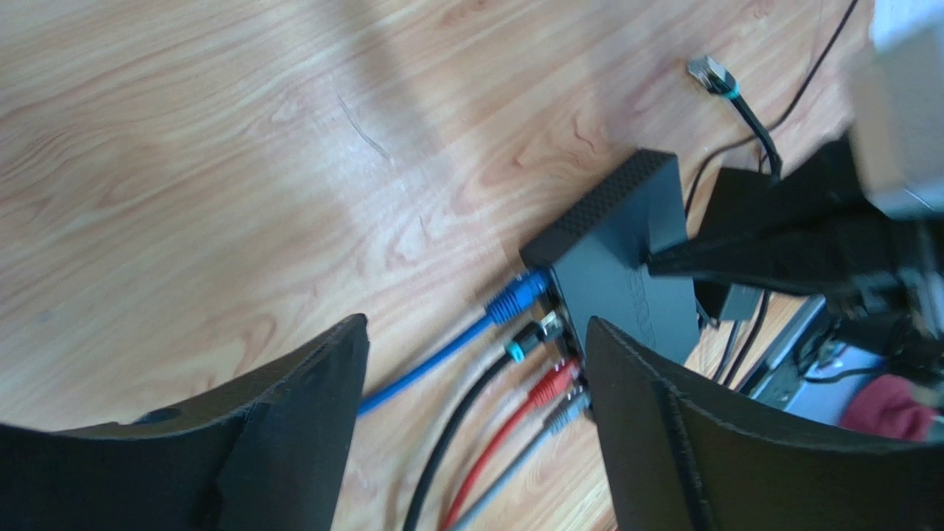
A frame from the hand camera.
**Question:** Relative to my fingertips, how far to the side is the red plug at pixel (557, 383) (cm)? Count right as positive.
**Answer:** 4.5

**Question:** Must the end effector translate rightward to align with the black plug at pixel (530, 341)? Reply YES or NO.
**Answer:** YES.

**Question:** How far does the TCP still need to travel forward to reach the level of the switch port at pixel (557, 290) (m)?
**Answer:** 0.063

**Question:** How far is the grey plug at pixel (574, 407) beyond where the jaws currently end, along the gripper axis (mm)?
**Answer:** 42

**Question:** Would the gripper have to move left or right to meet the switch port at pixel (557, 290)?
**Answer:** right

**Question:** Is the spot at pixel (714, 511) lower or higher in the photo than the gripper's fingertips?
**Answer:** Lower.

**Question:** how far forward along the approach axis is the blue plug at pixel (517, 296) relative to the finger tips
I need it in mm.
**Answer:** 56

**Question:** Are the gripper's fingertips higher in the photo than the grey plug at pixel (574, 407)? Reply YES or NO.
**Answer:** YES.

